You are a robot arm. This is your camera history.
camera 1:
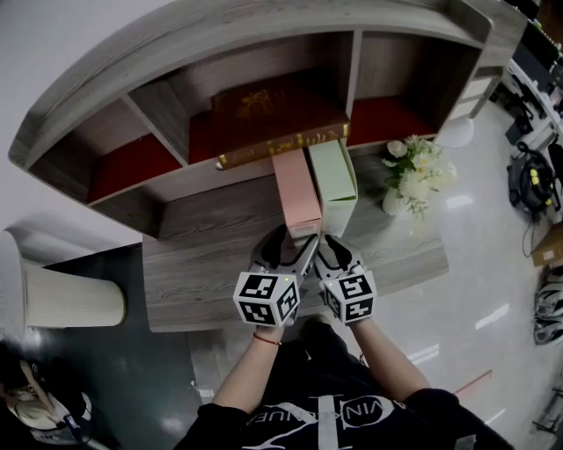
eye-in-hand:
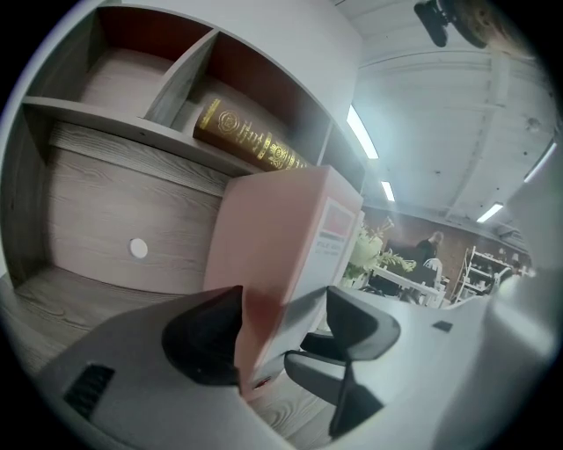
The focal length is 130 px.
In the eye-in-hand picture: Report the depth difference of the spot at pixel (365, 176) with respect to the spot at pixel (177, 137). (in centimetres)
The spot at pixel (365, 176) is 30.3 cm farther back.
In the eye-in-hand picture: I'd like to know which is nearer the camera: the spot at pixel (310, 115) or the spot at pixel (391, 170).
The spot at pixel (310, 115) is in front.
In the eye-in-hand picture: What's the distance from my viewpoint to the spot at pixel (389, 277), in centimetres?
About 170.7 cm.
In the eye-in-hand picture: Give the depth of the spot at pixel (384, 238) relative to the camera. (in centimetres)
Maybe 360.0 cm.
